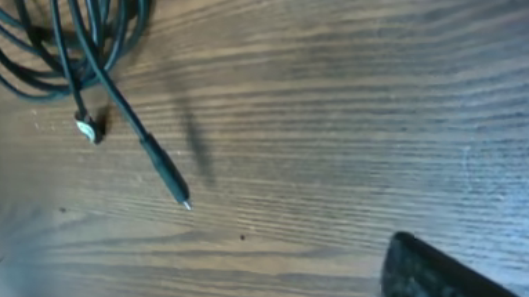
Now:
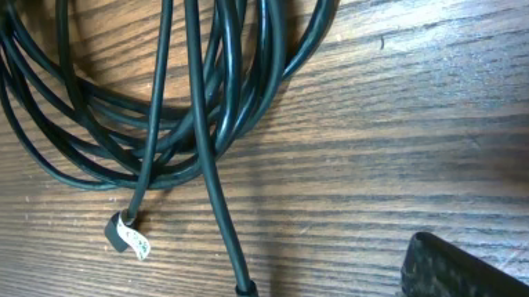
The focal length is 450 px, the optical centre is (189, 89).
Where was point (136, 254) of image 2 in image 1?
[113, 146]
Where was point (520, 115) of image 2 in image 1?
[322, 33]
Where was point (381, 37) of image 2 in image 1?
out of view
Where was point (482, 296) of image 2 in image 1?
on the gripper
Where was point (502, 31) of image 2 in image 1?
out of view
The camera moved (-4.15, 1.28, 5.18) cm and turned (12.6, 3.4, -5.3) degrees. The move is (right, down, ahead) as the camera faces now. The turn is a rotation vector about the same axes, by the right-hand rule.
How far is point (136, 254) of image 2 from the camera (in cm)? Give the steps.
Same point in image 1: (113, 146)
Lens distortion: small
Corrected for the turn = (113, 146) rotated by (-12.6, -3.4, 5.3) degrees = (70, 243)
Disparity in x = 70 - 136 = -66 px
Pixels from centre = 70 - 189 = -119 px
Depth = (focal length * move right - pixels from centre * move ahead) / disparity = (450 * (-4.15) - (-119) * 5.18) / (-66) = (-1867.5 - (-616.42)) / (-66) = -1251.08 / (-66) = 19.0 cm
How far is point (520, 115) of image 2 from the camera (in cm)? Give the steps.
Same point in image 1: (322, 33)
Lens distortion: small
Corrected for the turn = (322, 33) rotated by (-12.6, -3.4, 5.3) degrees = (293, 143)
Disparity in x = 293 - 520 = -227 px
Pixels from centre = 293 - 189 = 104 px
Depth = (focal length * move right - pixels from centre * move ahead) / disparity = (450 * (-4.15) - 104 * 5.18) / (-227) = (-1867.5 - 538.72) / (-227) = -2406.22 / (-227) = 10.6 cm
